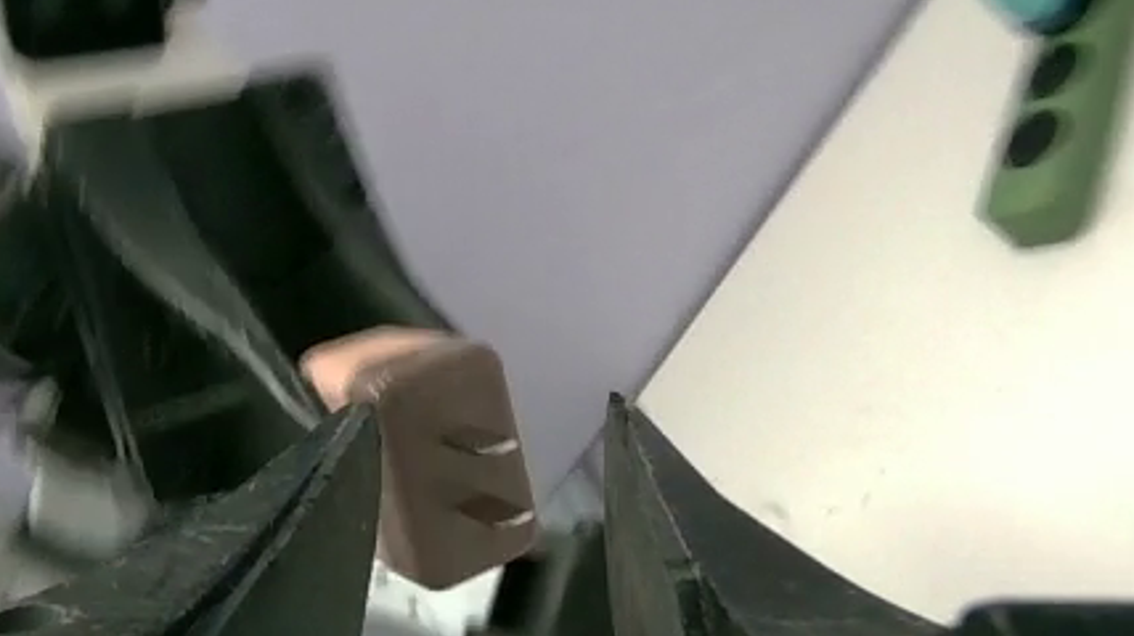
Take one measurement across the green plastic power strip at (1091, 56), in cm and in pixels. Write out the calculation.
True size ≈ 4.8 cm
Edges: (1043, 40), (1131, 70)
Apparent size = √((1131 - 1043)² + (70 - 40)²) = 93 px
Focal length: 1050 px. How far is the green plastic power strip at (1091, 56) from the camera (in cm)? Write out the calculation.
Distance from the camera = focal length × true size / apparent size = 1050 × 4.8 / 93 = 54.2 cm
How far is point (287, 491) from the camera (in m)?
0.108
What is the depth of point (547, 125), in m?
0.744
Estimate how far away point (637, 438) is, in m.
0.127
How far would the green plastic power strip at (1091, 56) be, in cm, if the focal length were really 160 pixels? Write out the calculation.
Distance from the camera = focal length × true size / apparent size = 160 × 4.8 / 93 = 8.3 cm
